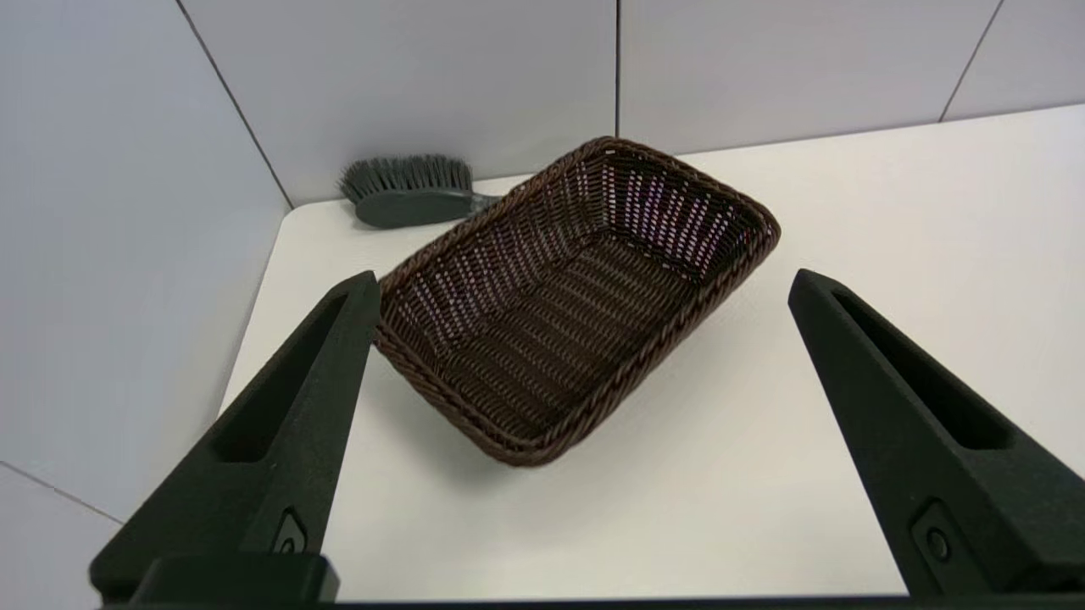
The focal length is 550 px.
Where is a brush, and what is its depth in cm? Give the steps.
Position in the image: (414, 191)
Endpoints: (344, 196), (472, 184)
Size in pixels = √((472 - 344)² + (196 - 184)²) = 129 px
Physical size ≈ 15.0 cm
Distance = focal length · physical size / size in pixels = 550 · 15.0 / 129 = 64.0 cm
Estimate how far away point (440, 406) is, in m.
0.358
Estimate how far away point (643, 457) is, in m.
0.417
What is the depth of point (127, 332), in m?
0.403
